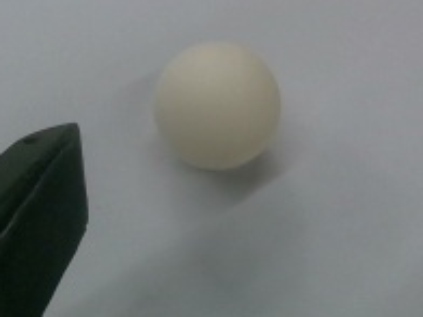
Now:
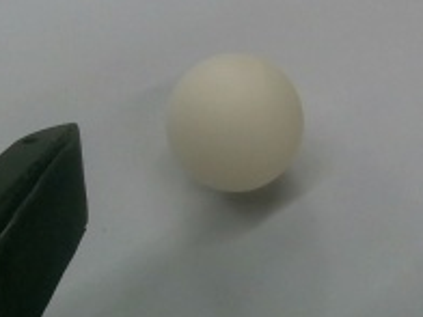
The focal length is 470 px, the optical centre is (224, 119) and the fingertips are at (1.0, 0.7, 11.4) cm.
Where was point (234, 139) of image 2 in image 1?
[216, 122]
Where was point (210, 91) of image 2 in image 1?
[193, 78]
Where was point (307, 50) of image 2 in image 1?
[290, 41]
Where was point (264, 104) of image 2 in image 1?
[243, 89]
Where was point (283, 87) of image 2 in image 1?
[261, 72]
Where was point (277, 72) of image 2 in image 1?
[256, 58]
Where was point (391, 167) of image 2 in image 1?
[375, 154]
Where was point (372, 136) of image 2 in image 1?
[355, 124]
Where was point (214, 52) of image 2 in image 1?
[201, 45]
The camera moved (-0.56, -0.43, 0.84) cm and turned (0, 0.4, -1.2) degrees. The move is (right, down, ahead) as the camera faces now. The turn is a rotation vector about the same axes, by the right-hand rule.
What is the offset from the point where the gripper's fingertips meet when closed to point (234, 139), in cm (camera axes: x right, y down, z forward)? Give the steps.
Same point in image 1: (216, 122)
Lens distortion: small
With the camera's turn undone = (216, 122) rotated by (0, -0.4, 1.2) degrees = (213, 122)
Disparity in x = 213 - 234 = -21 px
Pixels from centre = 213 - 224 = -11 px
Depth = (focal length * move right - pixels from centre * move ahead) / disparity = (470 * (-0.56) - (-11) * 0.84) / (-21) = (-263.2 - (-9.24)) / (-21) = -253.96 / (-21) = 12.1 cm
Right of the camera = (x - centre x) * depth / focal length = (234 - 224) * 12.1 / 470 = 0.3 cm
Down from the camera = (y - centre y) * depth / focal length = (139 - 119) * 12.1 / 470 = 0.5 cm
From the fingertips = (right, down, depth) - fingertips = (0.3, 0.5, 12.1) - (1.0, 0.7, 11.4) = (-0.7, -0.2, 0.7) cm
Between the fingers? maybe
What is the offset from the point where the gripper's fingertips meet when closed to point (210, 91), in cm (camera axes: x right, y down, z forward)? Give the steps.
Same point in image 1: (193, 78)
Lens distortion: small
With the camera's turn undone = (193, 78) rotated by (0, -0.4, 1.2) degrees = (191, 77)
Disparity in x = 191 - 210 = -19 px
Pixels from centre = 191 - 224 = -33 px
Depth = (focal length * move right - pixels from centre * move ahead) / disparity = (470 * (-0.56) - (-33) * 0.84) / (-19) = (-263.2 - (-27.72)) / (-19) = -235.48 / (-19) = 12.4 cm
Right of the camera = (x - centre x) * depth / focal length = (210 - 224) * 12.4 / 470 = -0.4 cm
Down from the camera = (y - centre y) * depth / focal length = (91 - 119) * 12.4 / 470 = -0.7 cm
From the fingertips = (right, down, depth) - fingertips = (-0.4, -0.7, 12.4) - (1.0, 0.7, 11.4) = (-1.4, -1.4, 1.0) cm
Between the fingers? maybe
